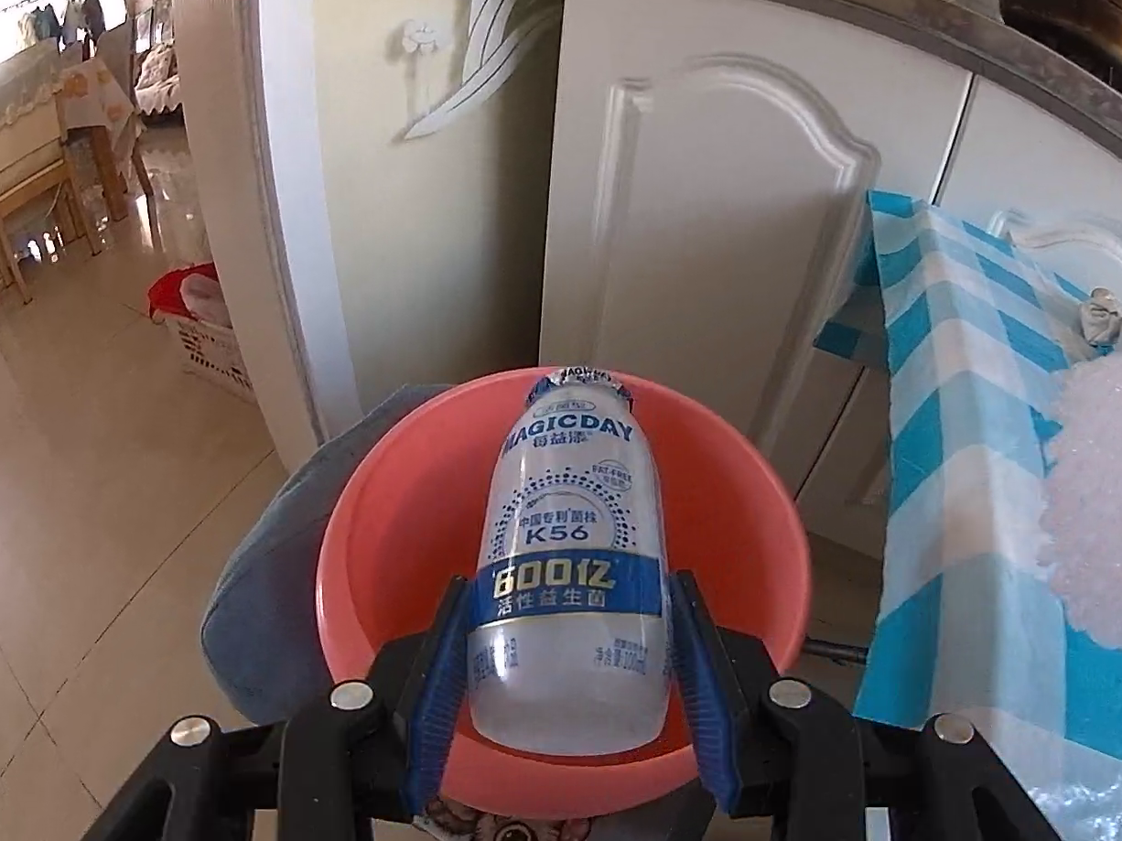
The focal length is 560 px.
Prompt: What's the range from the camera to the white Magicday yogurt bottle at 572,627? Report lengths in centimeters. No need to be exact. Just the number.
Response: 9

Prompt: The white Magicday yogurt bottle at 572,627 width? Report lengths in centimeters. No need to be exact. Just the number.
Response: 4

